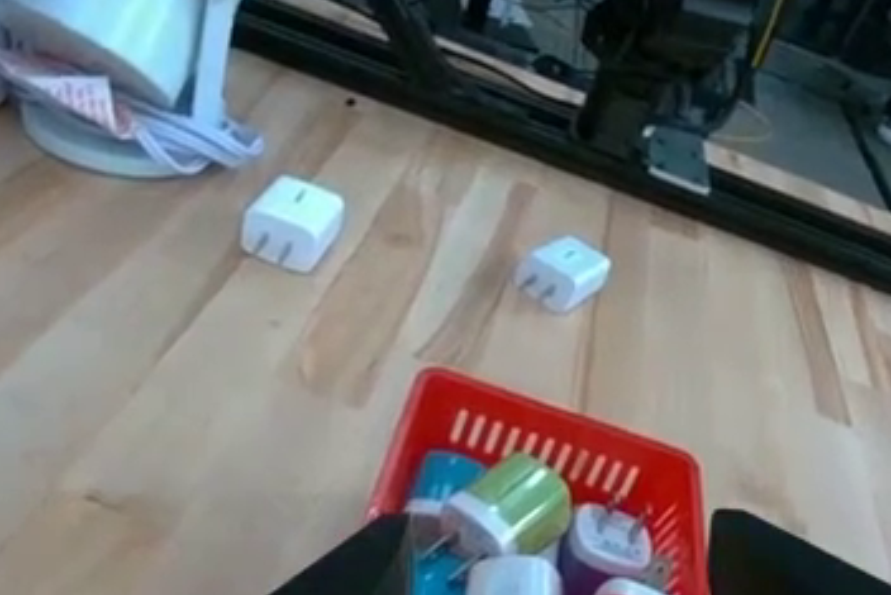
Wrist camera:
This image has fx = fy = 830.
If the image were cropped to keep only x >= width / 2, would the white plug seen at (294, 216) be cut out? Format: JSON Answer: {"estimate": "yes"}
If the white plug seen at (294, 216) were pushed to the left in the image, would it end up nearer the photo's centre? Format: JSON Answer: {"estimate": "no"}
